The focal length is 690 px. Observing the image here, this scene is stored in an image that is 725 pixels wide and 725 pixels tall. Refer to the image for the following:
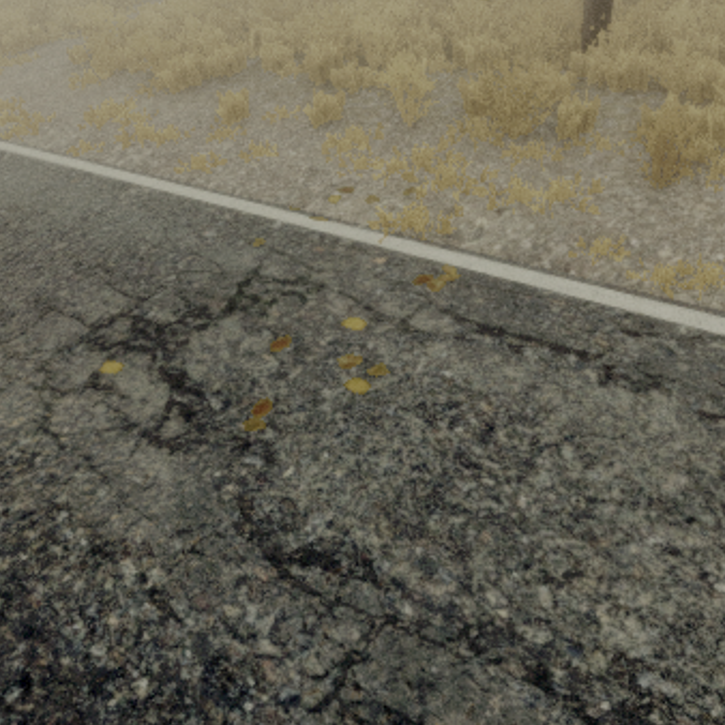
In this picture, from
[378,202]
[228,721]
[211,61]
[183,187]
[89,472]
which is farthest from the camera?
[211,61]

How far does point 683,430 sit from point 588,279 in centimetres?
140

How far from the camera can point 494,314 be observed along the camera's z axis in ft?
14.1

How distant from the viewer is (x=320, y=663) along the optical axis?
283cm

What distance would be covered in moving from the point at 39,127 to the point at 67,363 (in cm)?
572

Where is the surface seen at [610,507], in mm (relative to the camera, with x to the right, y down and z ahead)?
(1076, 623, 3191)

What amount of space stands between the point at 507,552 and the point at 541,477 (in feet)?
1.45

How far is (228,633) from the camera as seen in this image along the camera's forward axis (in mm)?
2969

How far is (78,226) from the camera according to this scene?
599cm

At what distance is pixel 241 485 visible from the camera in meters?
3.53

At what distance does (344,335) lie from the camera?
4.32m

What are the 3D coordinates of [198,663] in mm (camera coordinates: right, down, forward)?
(-688, 1229, 2893)

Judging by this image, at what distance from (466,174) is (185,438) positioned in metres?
3.51

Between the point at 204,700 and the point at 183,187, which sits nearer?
the point at 204,700

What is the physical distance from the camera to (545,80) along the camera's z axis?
21.7 feet

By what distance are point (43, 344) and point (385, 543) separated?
9.63 ft

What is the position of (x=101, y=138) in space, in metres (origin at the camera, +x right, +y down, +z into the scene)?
(-3.22, -2.77, 8.01)

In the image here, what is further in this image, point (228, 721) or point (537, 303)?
point (537, 303)

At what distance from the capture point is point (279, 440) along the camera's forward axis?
373 cm

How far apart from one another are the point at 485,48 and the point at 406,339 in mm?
4884

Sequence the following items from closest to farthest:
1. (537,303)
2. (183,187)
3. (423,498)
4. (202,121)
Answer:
(423,498)
(537,303)
(183,187)
(202,121)

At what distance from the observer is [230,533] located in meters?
3.33

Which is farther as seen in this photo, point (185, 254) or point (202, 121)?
point (202, 121)
